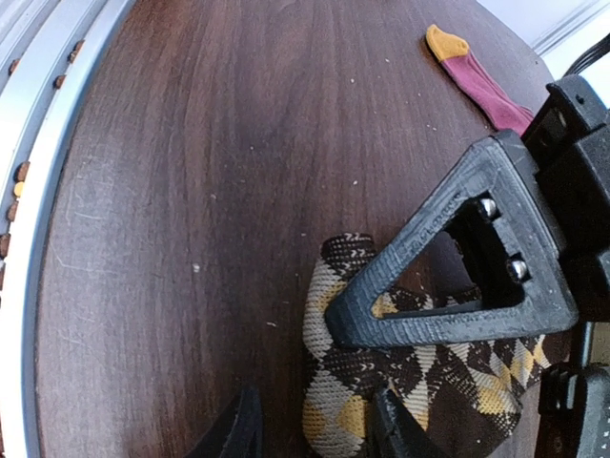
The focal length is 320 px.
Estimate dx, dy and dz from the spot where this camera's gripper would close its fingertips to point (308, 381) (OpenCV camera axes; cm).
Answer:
(-0.2, 0.0, 1.4)

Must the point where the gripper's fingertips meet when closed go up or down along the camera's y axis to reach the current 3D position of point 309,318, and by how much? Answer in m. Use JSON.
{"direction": "up", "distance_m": 0.023}

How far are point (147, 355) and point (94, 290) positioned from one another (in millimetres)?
28

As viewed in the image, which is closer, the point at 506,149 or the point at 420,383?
the point at 506,149

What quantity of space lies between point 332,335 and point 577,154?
0.09m

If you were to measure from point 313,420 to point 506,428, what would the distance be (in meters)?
0.10

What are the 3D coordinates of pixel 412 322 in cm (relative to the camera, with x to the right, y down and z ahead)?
(3.2, 3.0, 9.4)

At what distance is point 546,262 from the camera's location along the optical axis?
0.08m

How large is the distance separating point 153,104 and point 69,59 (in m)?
0.05

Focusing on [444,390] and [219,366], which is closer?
[219,366]

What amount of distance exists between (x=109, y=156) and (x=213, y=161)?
4.3 cm

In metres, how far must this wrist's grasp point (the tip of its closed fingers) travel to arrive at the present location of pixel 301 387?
0.02

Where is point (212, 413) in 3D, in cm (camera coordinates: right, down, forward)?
(-3.3, 6.3, 9.4)

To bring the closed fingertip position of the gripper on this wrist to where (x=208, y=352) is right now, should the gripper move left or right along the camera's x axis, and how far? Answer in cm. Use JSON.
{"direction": "left", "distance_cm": 3.6}

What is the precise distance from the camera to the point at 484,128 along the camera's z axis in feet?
0.77

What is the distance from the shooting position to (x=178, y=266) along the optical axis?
10.5 cm

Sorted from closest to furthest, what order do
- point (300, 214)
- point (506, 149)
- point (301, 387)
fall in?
point (506, 149), point (301, 387), point (300, 214)

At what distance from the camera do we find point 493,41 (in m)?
0.36

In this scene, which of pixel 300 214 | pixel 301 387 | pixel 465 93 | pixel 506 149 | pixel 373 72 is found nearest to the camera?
pixel 506 149

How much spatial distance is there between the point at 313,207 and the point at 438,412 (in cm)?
10.7

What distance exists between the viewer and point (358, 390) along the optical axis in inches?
3.72

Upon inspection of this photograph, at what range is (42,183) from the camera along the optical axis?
90 millimetres

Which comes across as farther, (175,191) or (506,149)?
(175,191)

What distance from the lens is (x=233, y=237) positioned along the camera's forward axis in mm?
118

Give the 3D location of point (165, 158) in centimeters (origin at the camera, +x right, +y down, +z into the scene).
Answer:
(-5.6, -2.6, 11.5)

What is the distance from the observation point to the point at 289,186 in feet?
0.44

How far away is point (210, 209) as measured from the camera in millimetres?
117
